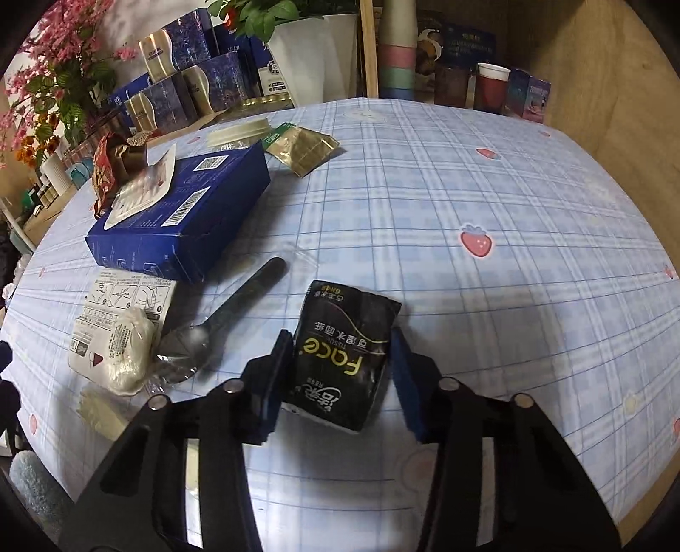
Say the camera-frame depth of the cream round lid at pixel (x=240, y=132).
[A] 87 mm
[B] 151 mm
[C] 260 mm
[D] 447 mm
[C]
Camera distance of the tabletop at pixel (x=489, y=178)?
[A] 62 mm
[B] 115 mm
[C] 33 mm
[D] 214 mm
[D]
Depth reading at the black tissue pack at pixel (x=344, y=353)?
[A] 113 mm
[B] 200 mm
[A]
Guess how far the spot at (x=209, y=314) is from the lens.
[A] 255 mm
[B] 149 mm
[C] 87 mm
[B]
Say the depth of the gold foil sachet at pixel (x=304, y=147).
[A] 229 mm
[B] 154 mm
[A]
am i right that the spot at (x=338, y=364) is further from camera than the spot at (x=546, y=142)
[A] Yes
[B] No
[B]
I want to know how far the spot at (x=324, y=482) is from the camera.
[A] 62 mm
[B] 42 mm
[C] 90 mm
[C]
